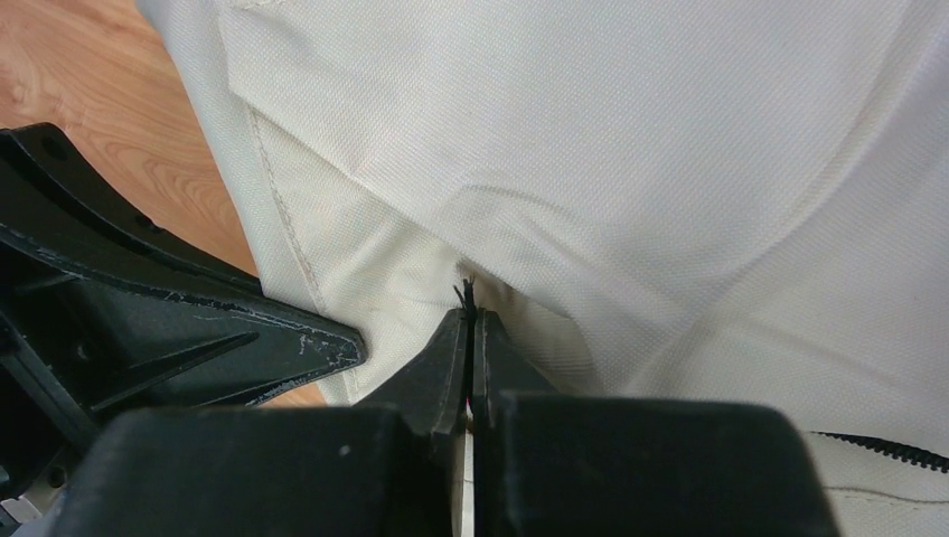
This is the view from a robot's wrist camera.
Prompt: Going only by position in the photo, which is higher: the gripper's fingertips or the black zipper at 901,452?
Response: The gripper's fingertips

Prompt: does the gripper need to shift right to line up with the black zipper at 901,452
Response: Yes

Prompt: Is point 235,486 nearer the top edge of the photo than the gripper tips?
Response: No

